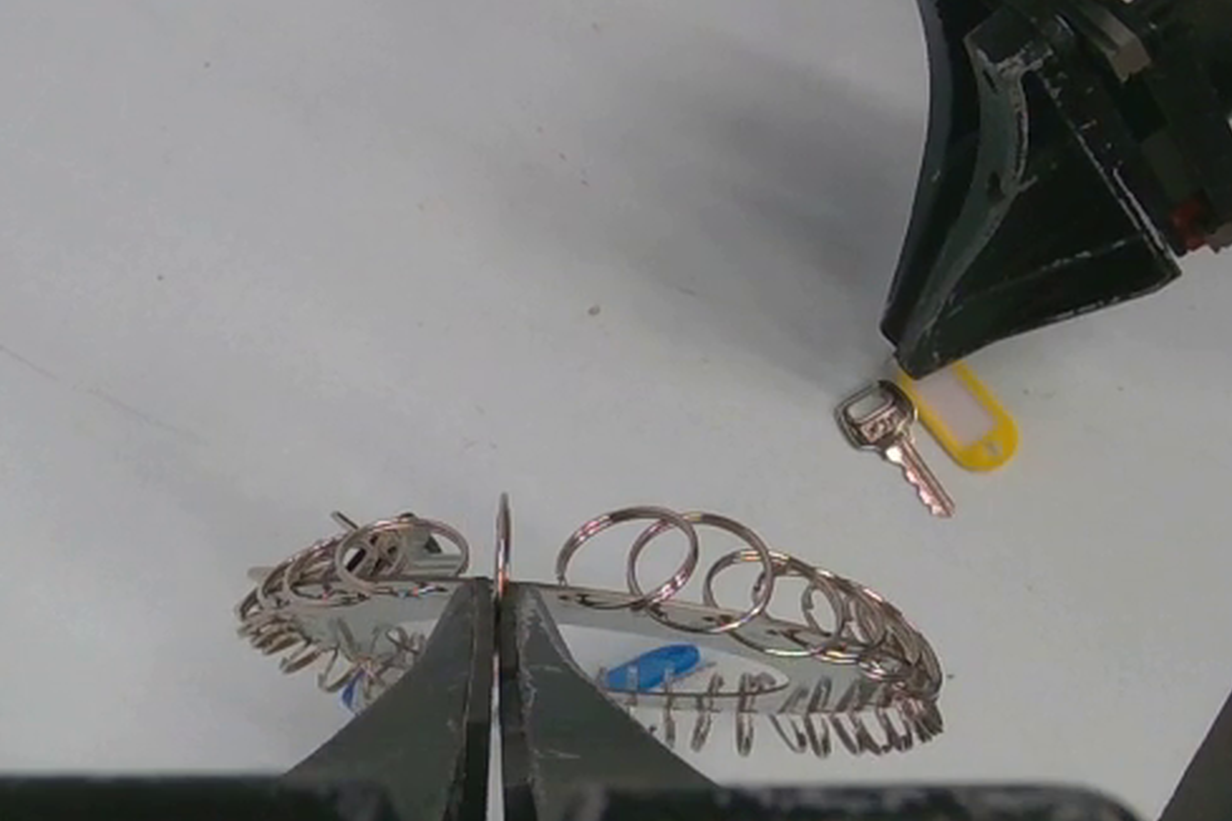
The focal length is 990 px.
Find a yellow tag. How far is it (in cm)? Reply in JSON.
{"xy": [961, 411], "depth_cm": 34.6}
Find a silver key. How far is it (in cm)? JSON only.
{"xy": [878, 419], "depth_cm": 34.9}
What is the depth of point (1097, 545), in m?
0.328
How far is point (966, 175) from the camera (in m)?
0.293
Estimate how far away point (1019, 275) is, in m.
0.288
